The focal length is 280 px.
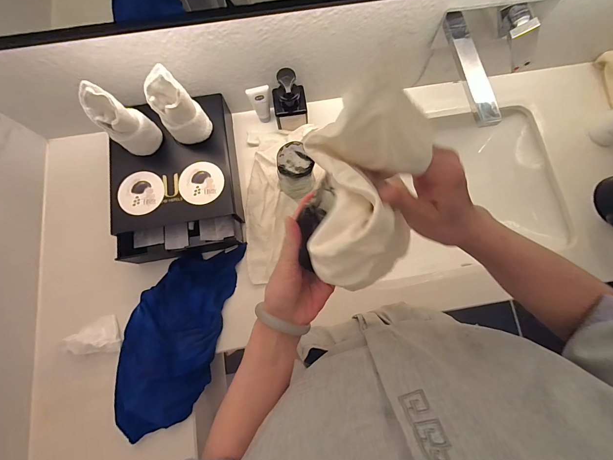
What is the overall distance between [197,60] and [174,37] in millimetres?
52

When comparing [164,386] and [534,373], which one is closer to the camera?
[534,373]

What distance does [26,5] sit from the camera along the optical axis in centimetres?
73.7

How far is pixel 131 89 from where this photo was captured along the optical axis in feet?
1.795

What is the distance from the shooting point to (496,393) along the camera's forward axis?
0.216 meters

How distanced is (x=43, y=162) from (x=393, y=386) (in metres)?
0.795

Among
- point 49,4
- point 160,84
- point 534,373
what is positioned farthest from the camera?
point 49,4

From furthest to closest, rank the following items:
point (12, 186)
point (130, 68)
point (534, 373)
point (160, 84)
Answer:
1. point (12, 186)
2. point (130, 68)
3. point (160, 84)
4. point (534, 373)

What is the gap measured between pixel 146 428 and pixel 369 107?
0.623 meters

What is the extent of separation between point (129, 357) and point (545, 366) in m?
0.619

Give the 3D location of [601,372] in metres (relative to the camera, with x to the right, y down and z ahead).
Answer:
(0.246, 0.118, 0.231)

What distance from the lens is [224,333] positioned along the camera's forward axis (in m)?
0.564

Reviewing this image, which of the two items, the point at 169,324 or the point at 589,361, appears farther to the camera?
the point at 169,324

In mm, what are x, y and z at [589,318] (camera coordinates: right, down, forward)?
(267, 83, 261)

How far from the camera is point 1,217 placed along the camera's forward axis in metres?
0.546

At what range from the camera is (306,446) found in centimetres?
22.3

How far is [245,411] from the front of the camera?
311 millimetres

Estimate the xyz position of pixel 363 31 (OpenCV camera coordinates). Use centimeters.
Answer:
(10.0, -35.0, 48.8)

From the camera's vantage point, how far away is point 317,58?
21.05 inches

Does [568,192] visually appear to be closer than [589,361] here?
No

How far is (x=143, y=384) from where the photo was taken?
20.84 inches

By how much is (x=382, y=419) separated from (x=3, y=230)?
0.709 metres

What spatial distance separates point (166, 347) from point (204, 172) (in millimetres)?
330
